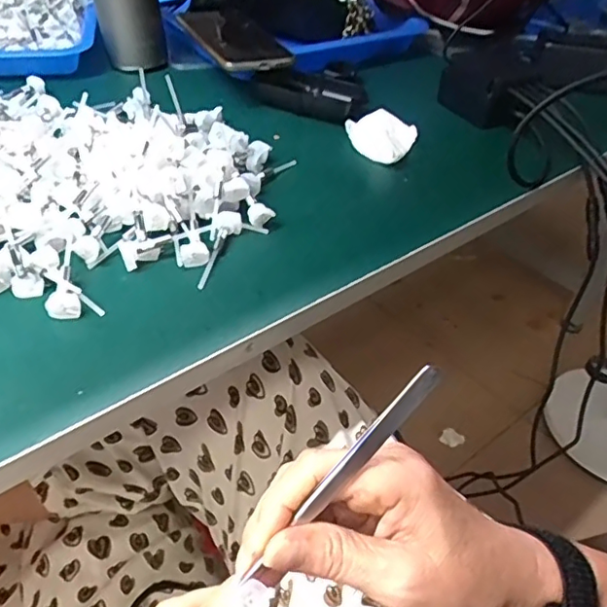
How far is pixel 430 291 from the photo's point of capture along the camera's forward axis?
1.480 m

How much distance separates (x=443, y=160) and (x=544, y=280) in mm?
887

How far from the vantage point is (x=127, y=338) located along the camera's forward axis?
1.119ft

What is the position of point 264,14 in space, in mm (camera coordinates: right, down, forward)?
(-45, -331, 657)

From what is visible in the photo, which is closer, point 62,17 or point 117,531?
point 117,531

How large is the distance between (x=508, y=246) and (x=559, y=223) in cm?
12.8

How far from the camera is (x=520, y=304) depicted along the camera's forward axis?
1.336m

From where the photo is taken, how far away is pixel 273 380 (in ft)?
1.476

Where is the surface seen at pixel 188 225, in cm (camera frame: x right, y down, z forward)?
(-8.2, -5.5, 40.7)

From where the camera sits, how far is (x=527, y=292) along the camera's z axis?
1334 mm

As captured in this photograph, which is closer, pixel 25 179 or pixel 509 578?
pixel 509 578

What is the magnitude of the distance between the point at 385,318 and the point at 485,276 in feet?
0.899

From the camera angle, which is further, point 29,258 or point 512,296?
point 512,296

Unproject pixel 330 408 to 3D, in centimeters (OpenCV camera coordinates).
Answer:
(2.1, 8.3, 45.5)

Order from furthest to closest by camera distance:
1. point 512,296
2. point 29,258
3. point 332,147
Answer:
1. point 512,296
2. point 332,147
3. point 29,258

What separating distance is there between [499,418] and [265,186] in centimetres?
88.0

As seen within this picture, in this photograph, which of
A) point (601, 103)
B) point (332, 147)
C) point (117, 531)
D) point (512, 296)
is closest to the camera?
point (117, 531)

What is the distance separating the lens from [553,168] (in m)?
0.518

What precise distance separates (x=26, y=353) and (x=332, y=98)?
0.381 metres

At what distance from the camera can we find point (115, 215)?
0.405 meters

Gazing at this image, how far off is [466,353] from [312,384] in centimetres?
86.5

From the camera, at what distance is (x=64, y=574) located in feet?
1.474

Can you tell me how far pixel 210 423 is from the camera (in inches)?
17.64
